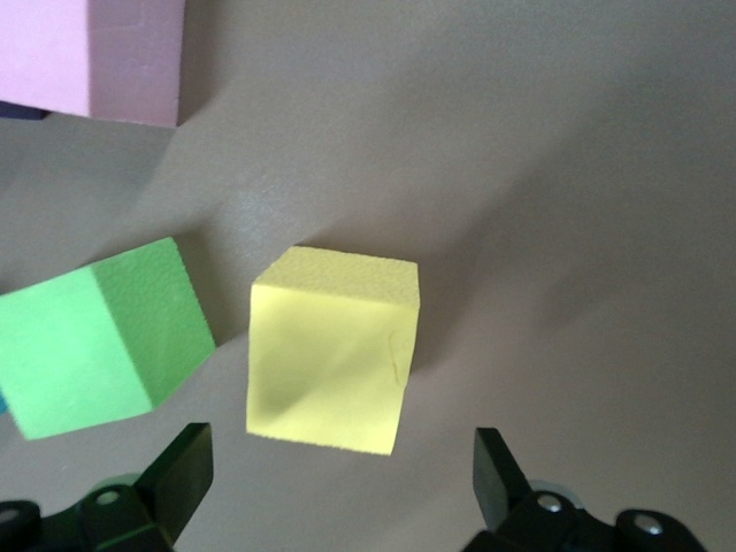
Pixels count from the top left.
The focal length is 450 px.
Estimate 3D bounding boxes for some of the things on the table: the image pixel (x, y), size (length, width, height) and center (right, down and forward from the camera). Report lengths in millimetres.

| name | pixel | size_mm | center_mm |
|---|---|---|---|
| yellow foam block | [332, 335] | [66, 58, 59] | [-13, 26, 192] |

